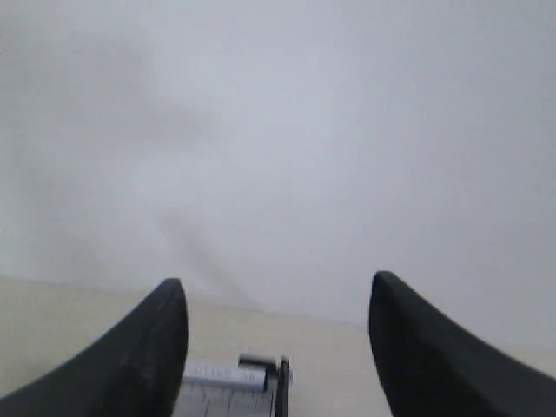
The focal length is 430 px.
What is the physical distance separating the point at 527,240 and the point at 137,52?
50.2 centimetres

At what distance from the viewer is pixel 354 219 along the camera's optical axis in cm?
53.0

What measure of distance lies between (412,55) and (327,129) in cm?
11.6

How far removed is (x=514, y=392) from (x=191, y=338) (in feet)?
1.759

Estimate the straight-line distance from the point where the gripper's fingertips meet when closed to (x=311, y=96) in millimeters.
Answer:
384

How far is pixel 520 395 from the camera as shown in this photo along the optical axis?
6.2cm

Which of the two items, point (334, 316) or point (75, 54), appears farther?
point (334, 316)

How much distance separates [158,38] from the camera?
473mm

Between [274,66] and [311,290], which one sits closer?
[274,66]

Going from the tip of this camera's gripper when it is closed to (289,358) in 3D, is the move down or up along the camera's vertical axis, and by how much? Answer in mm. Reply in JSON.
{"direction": "down", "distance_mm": 175}

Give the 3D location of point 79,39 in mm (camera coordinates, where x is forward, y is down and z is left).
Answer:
(484, -168, 221)

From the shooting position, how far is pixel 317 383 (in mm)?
501

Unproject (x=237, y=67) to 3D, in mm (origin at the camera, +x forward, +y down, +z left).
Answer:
(474, -135, 44)

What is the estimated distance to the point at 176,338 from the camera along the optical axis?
4.20 inches

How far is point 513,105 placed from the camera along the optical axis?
455 mm

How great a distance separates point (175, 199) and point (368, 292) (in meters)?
0.281

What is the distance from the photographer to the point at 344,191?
20.36 inches

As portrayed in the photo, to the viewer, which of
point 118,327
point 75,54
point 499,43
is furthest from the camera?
point 75,54

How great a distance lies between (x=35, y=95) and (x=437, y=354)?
1.844ft

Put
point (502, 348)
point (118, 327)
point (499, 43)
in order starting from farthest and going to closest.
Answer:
point (502, 348)
point (499, 43)
point (118, 327)

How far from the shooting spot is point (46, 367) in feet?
1.629

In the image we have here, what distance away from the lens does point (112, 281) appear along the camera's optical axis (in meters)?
0.613

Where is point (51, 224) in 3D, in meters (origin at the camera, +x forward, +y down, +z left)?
(0.589, 0.047, 0.307)

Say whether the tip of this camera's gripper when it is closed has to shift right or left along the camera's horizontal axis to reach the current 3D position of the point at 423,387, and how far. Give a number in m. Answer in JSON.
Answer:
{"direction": "right", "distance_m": 0.027}

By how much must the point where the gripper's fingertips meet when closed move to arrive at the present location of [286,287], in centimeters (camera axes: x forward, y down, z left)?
(46.2, 9.9, -1.1)

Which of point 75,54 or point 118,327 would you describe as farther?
point 75,54

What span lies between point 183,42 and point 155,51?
0.113 feet
